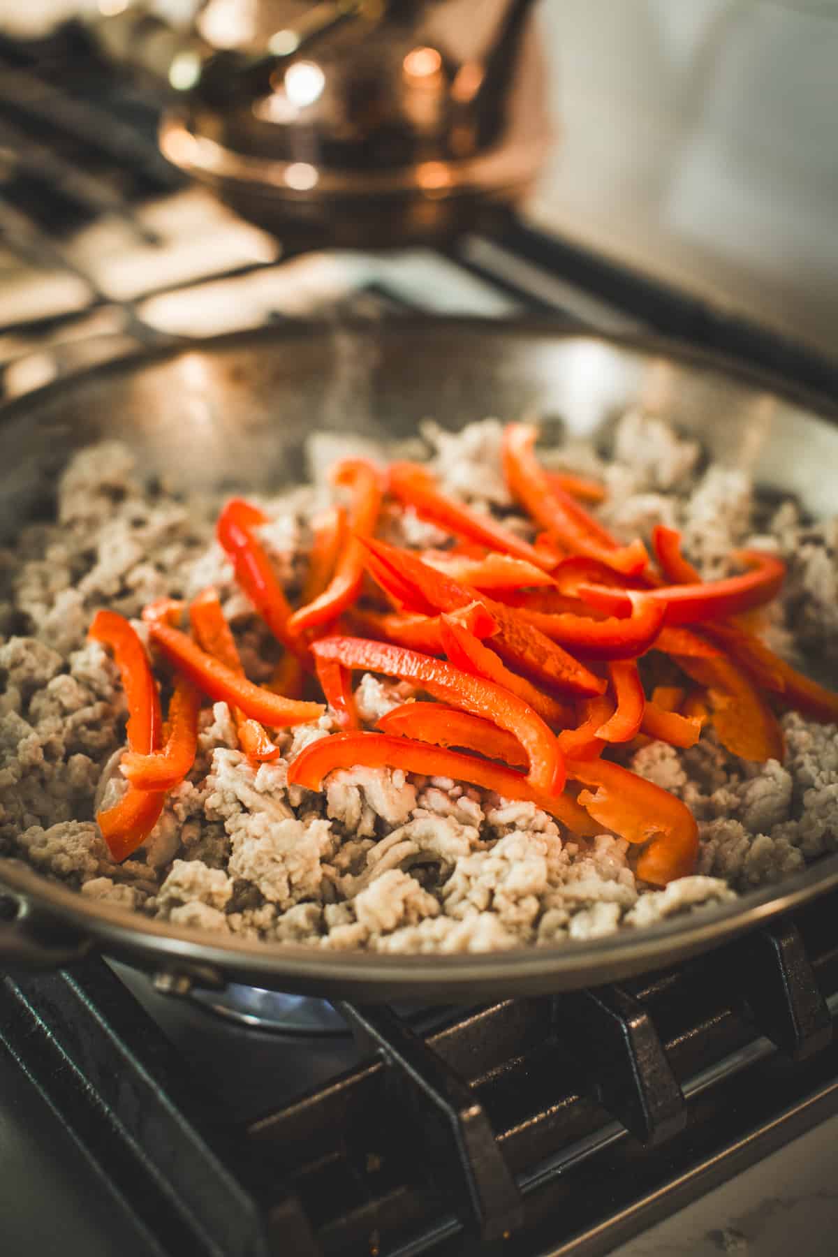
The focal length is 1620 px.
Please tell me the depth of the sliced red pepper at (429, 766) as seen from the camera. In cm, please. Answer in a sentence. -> The sliced red pepper at (429, 766) has a depth from the camera of 46.0 centimeters.
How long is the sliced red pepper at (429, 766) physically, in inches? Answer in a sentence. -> Lengthwise, the sliced red pepper at (429, 766) comes in at around 3.3 inches.
